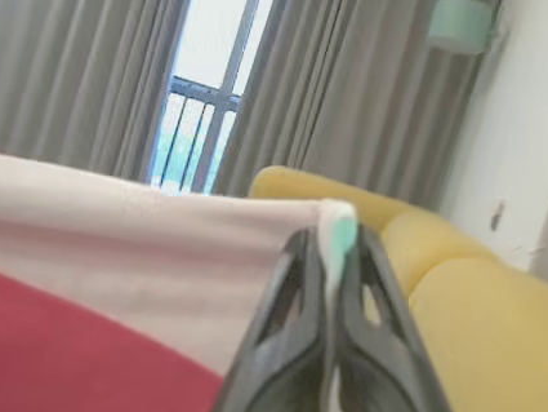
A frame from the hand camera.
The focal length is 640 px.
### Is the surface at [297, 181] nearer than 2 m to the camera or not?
no

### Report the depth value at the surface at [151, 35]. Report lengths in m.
3.67 m

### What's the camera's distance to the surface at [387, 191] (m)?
3.54 m

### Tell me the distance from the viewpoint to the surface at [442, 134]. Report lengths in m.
3.50 m

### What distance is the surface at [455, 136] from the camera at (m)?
3.49 m

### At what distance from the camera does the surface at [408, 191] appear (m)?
3.53 m

